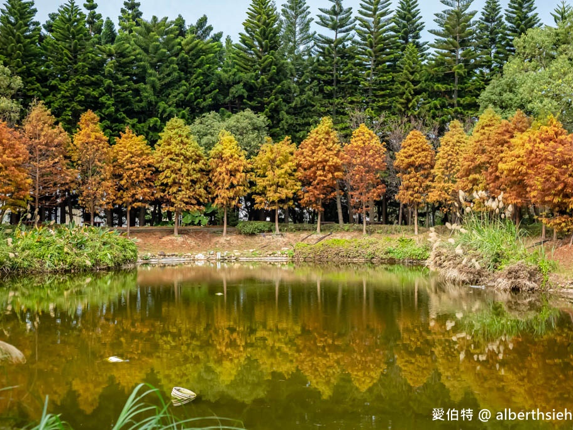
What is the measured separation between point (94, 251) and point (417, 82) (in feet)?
82.8

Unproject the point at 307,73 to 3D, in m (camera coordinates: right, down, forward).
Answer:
(1.54, -10.14, 35.45)

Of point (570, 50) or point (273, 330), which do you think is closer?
point (273, 330)

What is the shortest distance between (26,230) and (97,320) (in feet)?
36.1

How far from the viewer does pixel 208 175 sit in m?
29.3

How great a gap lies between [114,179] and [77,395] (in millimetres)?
23850

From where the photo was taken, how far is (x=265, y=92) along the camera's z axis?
35225 millimetres

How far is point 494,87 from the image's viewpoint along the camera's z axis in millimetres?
29863

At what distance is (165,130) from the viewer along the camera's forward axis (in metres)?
28.6

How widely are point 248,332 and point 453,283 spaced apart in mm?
7623

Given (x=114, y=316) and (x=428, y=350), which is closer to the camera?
(x=428, y=350)

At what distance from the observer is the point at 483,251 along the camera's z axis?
508 inches

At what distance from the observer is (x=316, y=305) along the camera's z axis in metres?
10.8

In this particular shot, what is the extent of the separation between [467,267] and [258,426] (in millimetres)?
10125

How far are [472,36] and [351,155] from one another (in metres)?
14.8

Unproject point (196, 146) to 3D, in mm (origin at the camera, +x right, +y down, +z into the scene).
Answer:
(-5149, -3929, 28342)

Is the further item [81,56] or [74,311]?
[81,56]

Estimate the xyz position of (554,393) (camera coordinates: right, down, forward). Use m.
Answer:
(2.87, 1.91, 5.23)

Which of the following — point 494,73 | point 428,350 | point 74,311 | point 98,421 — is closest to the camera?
point 98,421

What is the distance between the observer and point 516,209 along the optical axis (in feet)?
70.9

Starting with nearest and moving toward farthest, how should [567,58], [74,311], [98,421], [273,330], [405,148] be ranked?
[98,421], [273,330], [74,311], [567,58], [405,148]

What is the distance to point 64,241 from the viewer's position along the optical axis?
17.3 metres

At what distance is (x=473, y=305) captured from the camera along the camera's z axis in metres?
10.4
